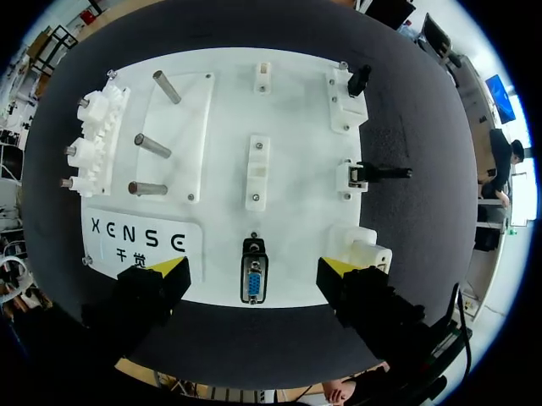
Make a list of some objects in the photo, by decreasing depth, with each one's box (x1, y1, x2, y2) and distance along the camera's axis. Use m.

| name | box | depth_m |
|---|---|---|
| white board | [82, 48, 361, 308] | 0.141 |
| white plastic block | [245, 134, 270, 211] | 0.137 |
| white plastic block | [254, 62, 271, 95] | 0.132 |
| white plastic block | [336, 158, 368, 200] | 0.131 |
| white plastic block | [326, 68, 368, 136] | 0.125 |
| white plastic block | [325, 225, 392, 273] | 0.108 |
| metal rod | [128, 182, 168, 195] | 0.088 |
| metal rod | [152, 70, 181, 104] | 0.087 |
| metal rod | [134, 133, 171, 159] | 0.086 |

